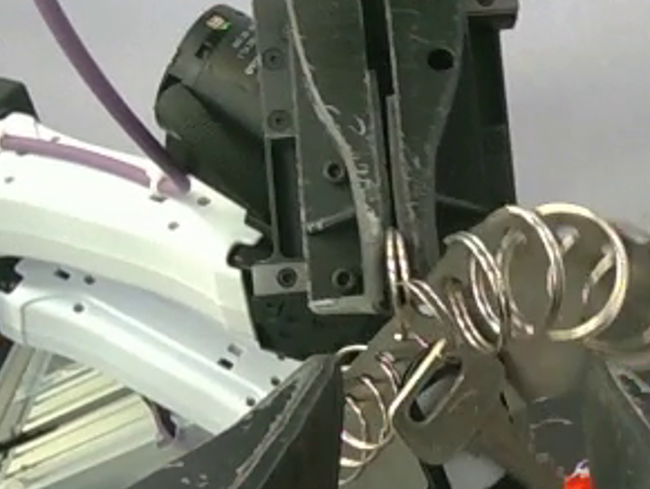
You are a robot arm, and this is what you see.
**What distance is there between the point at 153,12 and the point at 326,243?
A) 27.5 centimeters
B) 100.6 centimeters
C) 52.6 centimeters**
C

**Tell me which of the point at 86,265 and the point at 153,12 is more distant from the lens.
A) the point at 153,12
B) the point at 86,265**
A

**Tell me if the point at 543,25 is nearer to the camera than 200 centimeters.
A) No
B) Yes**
B

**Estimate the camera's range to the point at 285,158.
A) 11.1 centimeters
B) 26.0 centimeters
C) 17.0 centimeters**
B

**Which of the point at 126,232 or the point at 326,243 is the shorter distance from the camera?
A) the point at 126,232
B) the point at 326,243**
B

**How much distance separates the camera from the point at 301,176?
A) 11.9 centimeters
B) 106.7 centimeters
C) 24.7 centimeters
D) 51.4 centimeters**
C

